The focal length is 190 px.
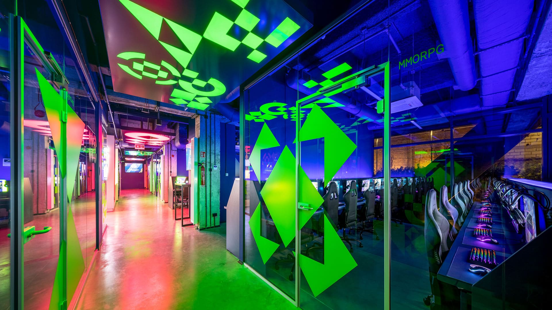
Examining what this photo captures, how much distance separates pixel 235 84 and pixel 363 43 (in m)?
2.12

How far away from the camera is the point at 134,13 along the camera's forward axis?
1728 millimetres

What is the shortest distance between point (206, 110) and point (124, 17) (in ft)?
12.2

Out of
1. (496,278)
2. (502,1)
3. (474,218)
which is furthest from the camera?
(474,218)

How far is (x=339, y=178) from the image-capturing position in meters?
2.79

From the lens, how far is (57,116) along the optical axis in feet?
5.84

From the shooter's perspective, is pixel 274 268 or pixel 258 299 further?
pixel 274 268

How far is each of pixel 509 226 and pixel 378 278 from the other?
1.66 meters

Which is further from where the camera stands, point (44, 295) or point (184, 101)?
point (184, 101)

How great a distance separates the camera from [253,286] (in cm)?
269

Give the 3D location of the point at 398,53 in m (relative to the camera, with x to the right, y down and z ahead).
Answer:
(1.99, -1.65, 3.15)

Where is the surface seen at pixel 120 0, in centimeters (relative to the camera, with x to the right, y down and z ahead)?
(-127, -126, 158)

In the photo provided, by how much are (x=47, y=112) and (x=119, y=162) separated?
659 inches

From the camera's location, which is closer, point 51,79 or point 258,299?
point 51,79

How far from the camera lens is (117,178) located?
10398mm

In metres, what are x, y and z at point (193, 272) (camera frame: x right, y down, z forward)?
(-1.30, 1.84, 3.04)

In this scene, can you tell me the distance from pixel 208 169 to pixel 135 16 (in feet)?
14.0

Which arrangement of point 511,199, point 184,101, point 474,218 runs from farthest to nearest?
1. point 184,101
2. point 474,218
3. point 511,199

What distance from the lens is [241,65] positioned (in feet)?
8.71

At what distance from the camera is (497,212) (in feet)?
9.61

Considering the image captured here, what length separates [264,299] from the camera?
242 cm

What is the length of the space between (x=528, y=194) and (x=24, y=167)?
142 inches

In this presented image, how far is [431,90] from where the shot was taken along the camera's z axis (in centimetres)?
362
